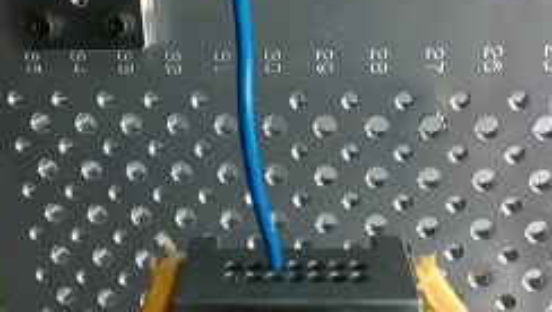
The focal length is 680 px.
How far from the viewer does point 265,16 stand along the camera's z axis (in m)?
0.26

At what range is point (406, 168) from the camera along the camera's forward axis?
0.854 feet

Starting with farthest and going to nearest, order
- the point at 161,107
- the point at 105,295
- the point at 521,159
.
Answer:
1. the point at 105,295
2. the point at 161,107
3. the point at 521,159

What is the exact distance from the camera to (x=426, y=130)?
0.26m

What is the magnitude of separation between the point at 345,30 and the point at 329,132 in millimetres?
39

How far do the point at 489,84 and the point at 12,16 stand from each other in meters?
0.19

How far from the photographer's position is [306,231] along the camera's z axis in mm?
276

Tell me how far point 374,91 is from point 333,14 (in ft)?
0.10

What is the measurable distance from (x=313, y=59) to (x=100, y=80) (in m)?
0.09

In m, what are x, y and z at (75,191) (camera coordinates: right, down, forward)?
(-0.087, 0.015, 0.296)

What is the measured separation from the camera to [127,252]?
0.970 ft

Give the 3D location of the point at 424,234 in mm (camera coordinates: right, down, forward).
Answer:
(59, 31, 268)

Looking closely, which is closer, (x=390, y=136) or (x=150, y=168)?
(x=390, y=136)

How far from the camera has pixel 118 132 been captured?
0.28 m

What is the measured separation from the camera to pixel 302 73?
0.26 m

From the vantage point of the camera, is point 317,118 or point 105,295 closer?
point 317,118

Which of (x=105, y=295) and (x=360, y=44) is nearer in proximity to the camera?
(x=360, y=44)

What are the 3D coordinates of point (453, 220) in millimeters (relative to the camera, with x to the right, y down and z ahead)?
(69, 25, 261)

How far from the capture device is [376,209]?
0.27 meters

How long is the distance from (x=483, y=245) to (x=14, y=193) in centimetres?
19.9

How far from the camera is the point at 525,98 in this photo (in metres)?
0.25

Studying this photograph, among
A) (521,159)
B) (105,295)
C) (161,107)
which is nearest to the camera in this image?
(521,159)

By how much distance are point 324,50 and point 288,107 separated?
0.085 feet
